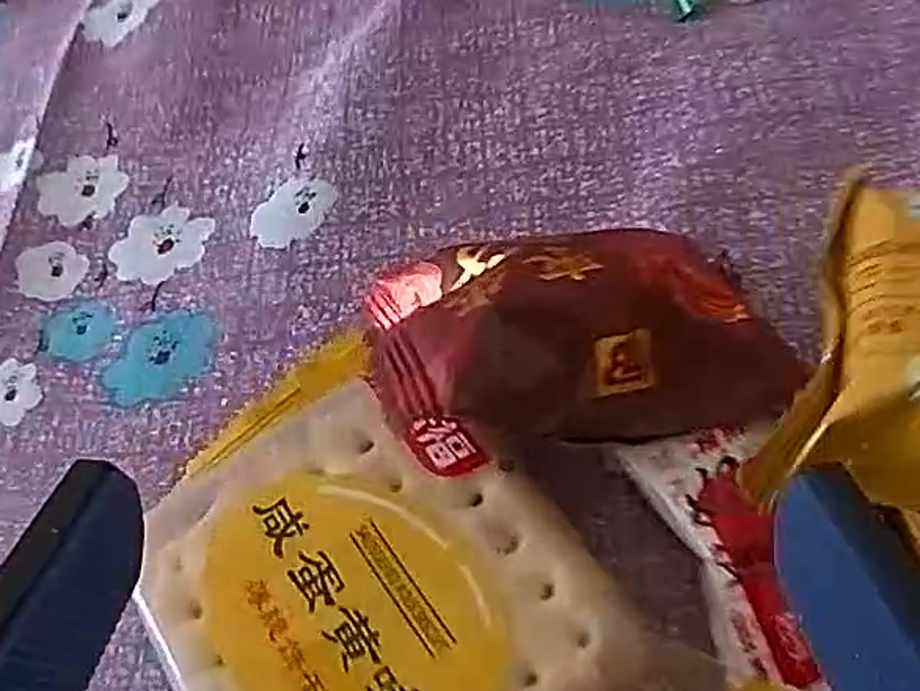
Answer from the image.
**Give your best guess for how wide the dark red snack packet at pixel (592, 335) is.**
approximately 3.3 centimetres

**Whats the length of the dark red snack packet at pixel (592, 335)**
approximately 6.3 centimetres

